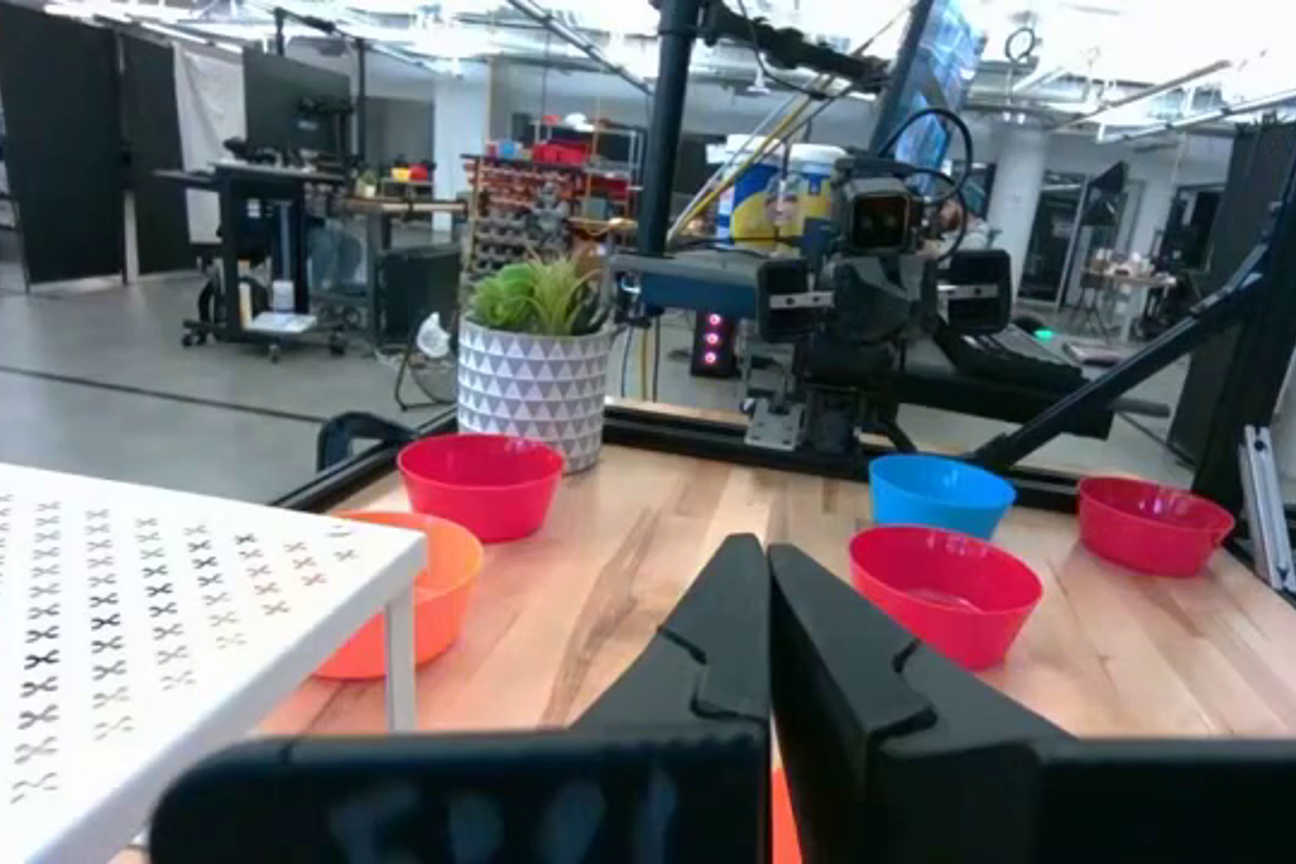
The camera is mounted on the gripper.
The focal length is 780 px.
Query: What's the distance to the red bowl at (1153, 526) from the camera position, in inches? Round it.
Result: 29 in
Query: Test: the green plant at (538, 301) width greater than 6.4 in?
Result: no
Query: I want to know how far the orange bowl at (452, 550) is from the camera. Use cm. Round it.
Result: 52 cm
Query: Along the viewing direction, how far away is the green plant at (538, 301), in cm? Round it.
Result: 77 cm
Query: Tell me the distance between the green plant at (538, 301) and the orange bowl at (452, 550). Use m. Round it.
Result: 0.32 m
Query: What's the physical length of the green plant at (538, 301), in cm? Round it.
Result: 12 cm
